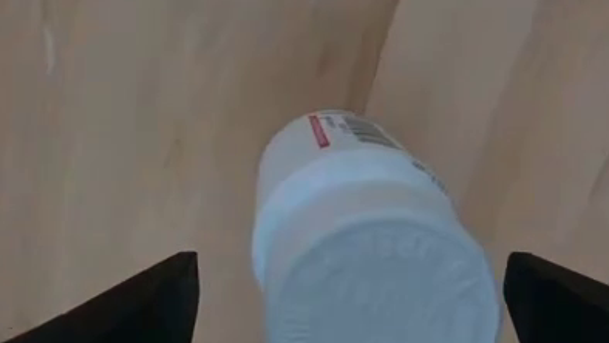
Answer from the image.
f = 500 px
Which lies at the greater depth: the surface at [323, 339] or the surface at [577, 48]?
surface at [577, 48]
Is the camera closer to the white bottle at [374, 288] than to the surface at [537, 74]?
Yes.
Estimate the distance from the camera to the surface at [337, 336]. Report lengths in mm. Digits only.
86
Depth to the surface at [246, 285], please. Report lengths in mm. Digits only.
188
